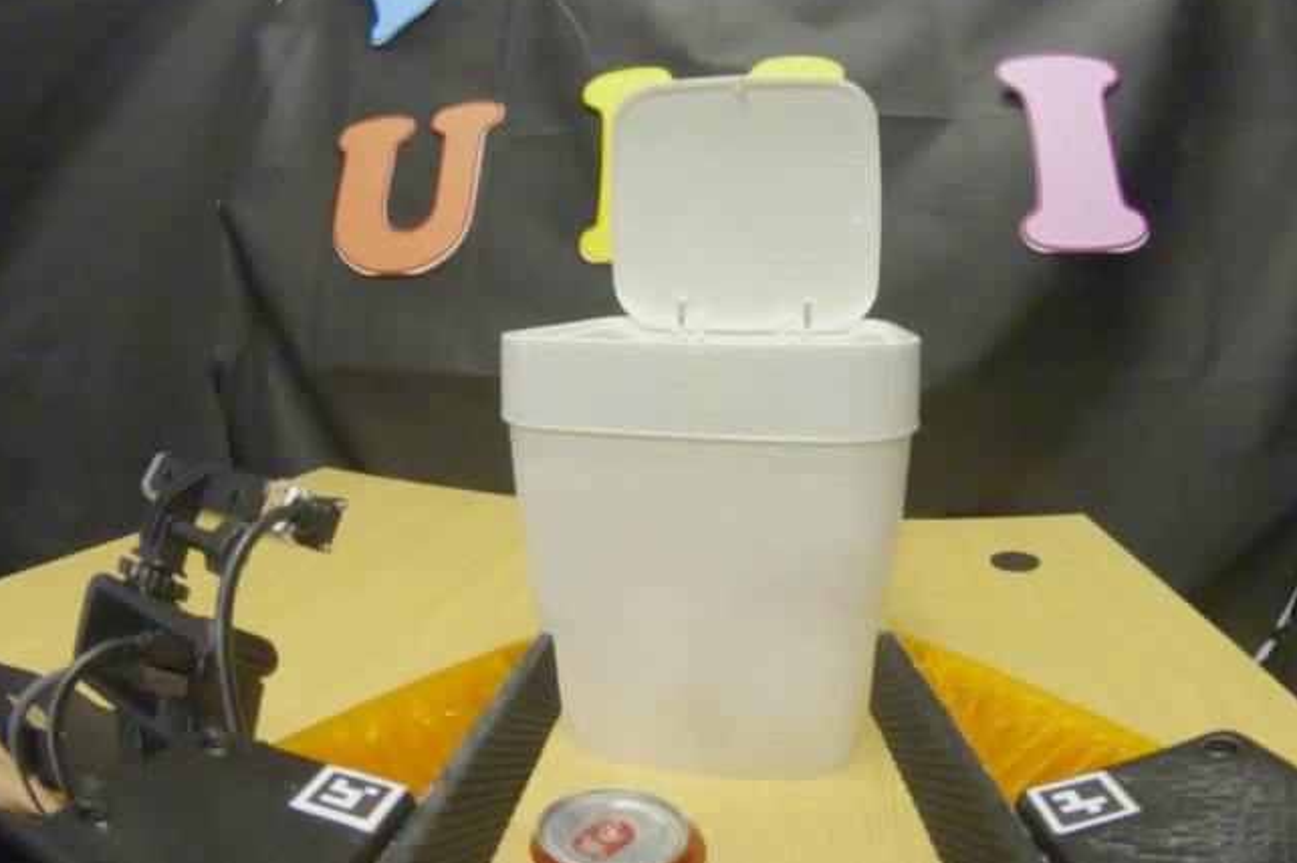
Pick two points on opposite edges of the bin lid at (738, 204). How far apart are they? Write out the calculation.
Physical span ≈ 19.0 cm
Opposite edges: (610, 204), (880, 204)
Apparent span = 880 - 610 = 270 px
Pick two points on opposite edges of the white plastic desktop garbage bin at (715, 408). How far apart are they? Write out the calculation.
Physical span ≈ 18.4 cm
Opposite edges: (509, 427), (914, 427)
Apparent span = 914 - 509 = 405 px
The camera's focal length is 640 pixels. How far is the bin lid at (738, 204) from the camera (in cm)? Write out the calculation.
Distance = focal length · physical span / apparent span = 640 · 19.0 / 270 = 45.0 cm
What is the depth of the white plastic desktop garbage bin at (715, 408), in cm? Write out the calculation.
Distance = focal length · physical span / apparent span = 640 · 18.4 / 405 = 29.1 cm
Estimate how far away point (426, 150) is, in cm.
86.1
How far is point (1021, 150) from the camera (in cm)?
67.6
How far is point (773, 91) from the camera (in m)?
0.411
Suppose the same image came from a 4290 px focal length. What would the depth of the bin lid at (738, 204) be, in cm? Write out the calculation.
Distance = focal length · physical span / apparent span = 4290 · 19.0 / 270 = 301.9 cm
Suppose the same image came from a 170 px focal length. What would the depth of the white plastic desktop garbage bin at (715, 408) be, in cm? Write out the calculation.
Distance = focal length · physical span / apparent span = 170 · 18.4 / 405 = 7.7 cm
